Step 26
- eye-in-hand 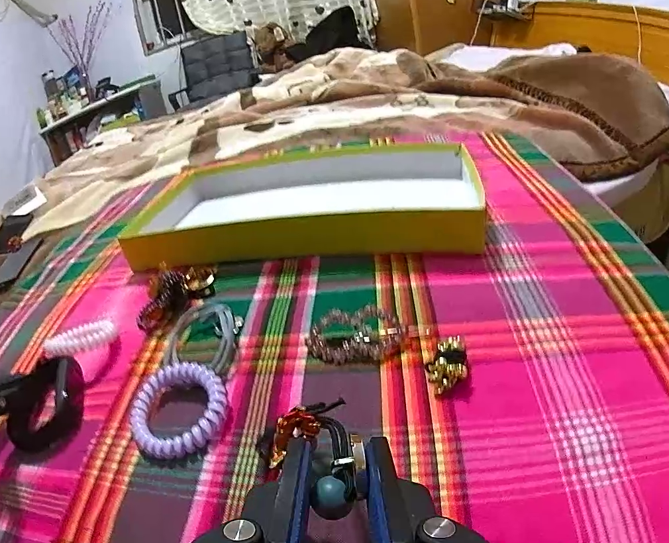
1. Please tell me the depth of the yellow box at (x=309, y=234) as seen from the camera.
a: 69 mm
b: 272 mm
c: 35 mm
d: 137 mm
b
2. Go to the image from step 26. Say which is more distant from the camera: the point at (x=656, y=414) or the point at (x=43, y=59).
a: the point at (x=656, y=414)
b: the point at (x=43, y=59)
b
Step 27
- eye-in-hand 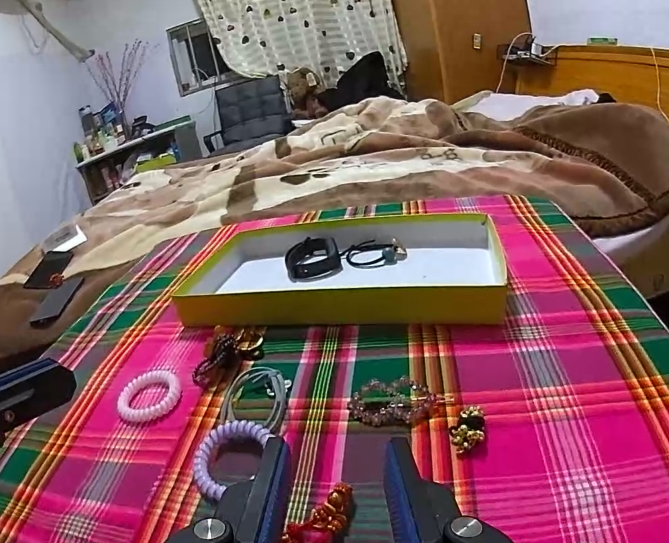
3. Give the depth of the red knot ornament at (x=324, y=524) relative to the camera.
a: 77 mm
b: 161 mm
b
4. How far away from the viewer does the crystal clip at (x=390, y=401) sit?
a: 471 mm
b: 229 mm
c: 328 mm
b
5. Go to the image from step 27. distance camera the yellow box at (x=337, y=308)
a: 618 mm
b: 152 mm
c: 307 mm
c
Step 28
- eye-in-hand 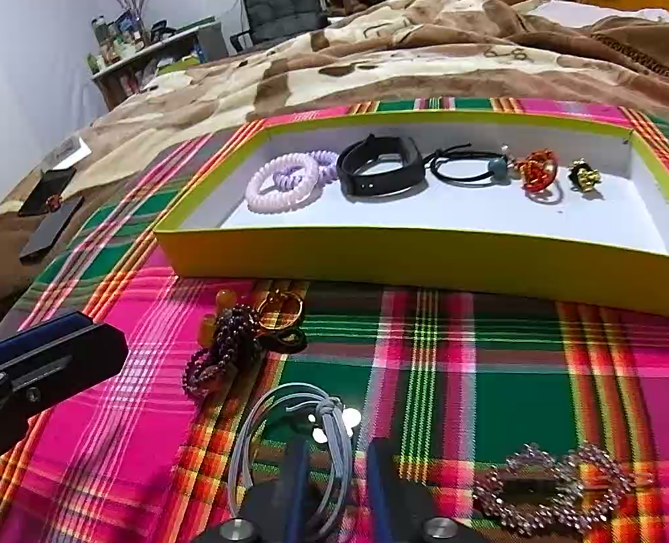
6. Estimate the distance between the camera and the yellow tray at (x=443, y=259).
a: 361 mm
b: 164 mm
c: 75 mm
b
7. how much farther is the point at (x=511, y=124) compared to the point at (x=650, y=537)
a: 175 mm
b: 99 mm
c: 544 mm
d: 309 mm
a
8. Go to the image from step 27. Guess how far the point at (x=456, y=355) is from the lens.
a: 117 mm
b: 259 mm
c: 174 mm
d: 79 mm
b
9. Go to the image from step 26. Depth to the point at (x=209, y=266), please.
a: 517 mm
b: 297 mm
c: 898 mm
b
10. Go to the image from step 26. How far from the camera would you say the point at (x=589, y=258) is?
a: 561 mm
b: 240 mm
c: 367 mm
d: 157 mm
b
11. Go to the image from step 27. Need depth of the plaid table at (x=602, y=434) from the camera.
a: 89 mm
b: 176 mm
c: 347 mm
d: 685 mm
b
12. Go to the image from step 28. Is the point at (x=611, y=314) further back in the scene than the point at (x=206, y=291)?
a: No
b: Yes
a
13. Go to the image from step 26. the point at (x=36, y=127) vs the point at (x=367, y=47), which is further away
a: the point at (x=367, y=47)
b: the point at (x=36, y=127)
a
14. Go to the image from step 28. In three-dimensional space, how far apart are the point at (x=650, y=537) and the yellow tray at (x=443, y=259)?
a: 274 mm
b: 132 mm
b
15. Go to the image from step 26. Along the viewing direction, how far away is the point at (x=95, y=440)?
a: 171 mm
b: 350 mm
a
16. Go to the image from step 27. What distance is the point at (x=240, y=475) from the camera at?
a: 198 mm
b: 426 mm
a
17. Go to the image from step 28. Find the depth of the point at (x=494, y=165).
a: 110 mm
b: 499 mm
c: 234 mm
c
